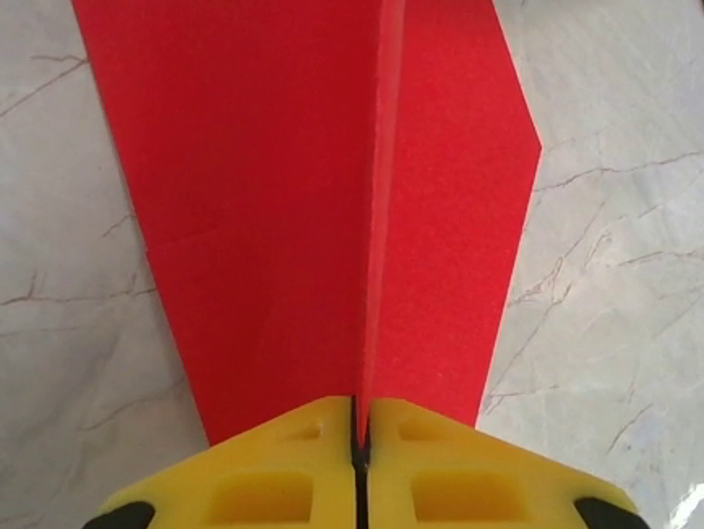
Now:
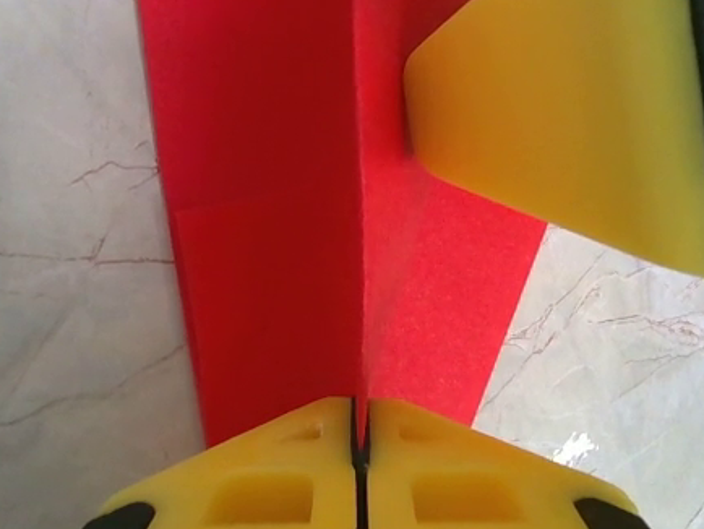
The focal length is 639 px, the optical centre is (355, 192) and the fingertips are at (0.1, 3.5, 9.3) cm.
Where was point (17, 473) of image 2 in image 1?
[106, 465]
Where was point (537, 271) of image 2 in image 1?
[536, 231]
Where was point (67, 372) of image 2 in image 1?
[128, 382]
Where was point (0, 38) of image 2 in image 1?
[27, 143]
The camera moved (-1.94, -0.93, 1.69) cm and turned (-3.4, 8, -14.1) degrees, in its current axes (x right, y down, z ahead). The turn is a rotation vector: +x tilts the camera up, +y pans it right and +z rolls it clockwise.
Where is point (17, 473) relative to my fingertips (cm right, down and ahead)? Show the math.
In image 1: (106, 465)
Lens distortion: small
Without the rotation = (106, 465) rotated by (3.4, -8, 14.1) degrees = (-55, 357)
Parallax in y = 357 - 473 = -116 px
Pixels from centre = 357 - 192 = 165 px
Depth = (focal length * move down - pixels from centre * move ahead) / parallax = (639 * (-0.93) - 165 * 1.69) / (-116) = (-594.27 - 278.85) / (-116) = -873.12 / (-116) = 7.5 cm
Right of the camera = (x - centre x) * depth / focal length = (17 - 355) * 7.5 / 639 = -4.0 cm
Down from the camera = (y - centre y) * depth / focal length = (473 - 192) * 7.5 / 639 = 3.3 cm
Offset = (right, down, depth) - fingertips = (-4.0, 3.3, 7.5) - (0.1, 3.5, 9.3) = (-4.1, -0.2, -1.8) cm
Between the fingers? maybe
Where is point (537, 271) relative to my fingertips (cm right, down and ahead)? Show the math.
In image 1: (536, 231)
Lens distortion: small
Without the rotation = (536, 231) rotated by (3.4, -8, 14.1) degrees = (433, 224)
Parallax in x = 433 - 537 = -104 px
Pixels from centre = 433 - 355 = 78 px
Depth = (focal length * move right - pixels from centre * move ahead) / parallax = (639 * (-1.94) - 78 * 1.69) / (-104) = (-1239.66 - 131.82) / (-104) = -1371.48 / (-104) = 13.2 cm
Right of the camera = (x - centre x) * depth / focal length = (537 - 355) * 13.2 / 639 = 3.8 cm
Down from the camera = (y - centre y) * depth / focal length = (271 - 192) * 13.2 / 639 = 1.6 cm
Offset = (right, down, depth) - fingertips = (3.8, 1.6, 13.2) - (0.1, 3.5, 9.3) = (3.7, -1.9, 3.9) cm
Between the fingers? no
